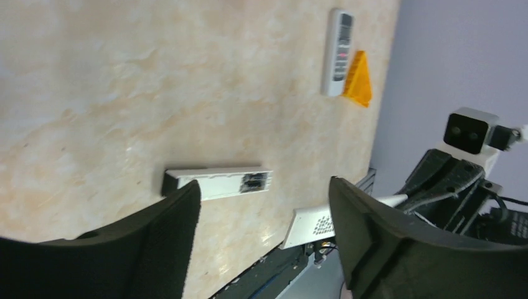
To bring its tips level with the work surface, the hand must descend 141 mm.
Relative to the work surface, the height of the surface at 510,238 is 280 mm.
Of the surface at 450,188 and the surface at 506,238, the surface at 506,238 is higher.
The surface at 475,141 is 224 mm above the work surface.
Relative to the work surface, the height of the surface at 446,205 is 217 mm.
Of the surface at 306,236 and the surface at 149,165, the surface at 149,165 is lower.
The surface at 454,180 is 218 mm above the work surface.
